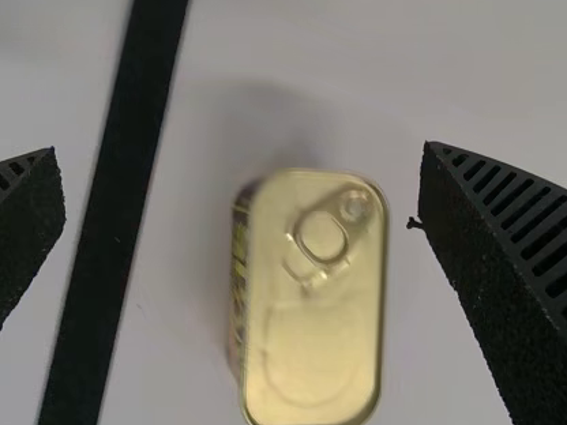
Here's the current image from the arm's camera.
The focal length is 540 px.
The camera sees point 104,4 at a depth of 0.223 metres.
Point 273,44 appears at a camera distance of 0.242 metres.
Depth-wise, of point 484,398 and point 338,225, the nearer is point 338,225.
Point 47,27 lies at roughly 0.218 metres from the camera.
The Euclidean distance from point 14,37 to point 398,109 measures 0.177 metres.
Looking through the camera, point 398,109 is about 0.261 metres away.
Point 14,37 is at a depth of 0.215 metres.
